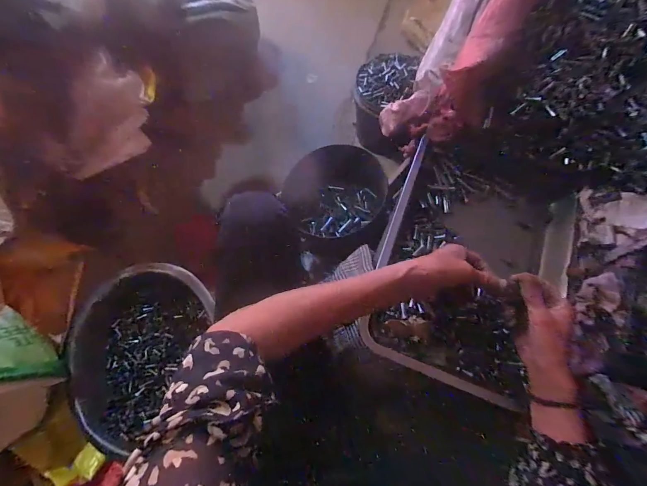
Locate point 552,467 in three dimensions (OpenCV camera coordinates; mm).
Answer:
(254, 248, 356)

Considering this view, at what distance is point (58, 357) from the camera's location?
752 millimetres

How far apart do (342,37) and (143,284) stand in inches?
57.10

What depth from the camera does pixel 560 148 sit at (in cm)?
49.0

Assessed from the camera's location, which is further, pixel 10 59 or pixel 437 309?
pixel 10 59

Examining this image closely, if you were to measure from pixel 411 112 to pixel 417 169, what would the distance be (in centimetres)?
10.3

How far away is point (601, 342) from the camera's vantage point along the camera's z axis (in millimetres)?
442

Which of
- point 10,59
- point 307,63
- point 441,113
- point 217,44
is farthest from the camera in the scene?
point 307,63

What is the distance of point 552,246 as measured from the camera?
0.52 metres

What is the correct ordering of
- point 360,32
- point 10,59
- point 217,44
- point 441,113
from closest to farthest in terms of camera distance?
point 441,113, point 10,59, point 217,44, point 360,32

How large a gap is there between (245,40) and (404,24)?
0.61 m

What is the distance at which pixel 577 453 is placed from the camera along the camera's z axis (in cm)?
35.0

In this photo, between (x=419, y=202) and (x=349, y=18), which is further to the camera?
(x=349, y=18)

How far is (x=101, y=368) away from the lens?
0.78 m

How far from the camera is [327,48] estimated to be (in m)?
1.64

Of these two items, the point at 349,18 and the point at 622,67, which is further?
the point at 349,18

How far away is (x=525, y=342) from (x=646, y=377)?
195mm

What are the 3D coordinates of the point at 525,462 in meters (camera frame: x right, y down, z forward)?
(0.235, 0.255, 0.374)

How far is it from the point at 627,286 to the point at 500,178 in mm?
240

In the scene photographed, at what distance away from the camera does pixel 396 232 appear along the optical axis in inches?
18.78

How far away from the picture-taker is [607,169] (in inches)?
19.00

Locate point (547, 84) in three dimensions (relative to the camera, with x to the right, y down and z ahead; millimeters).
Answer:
(329, -232, 472)

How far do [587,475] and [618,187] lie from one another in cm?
39.5
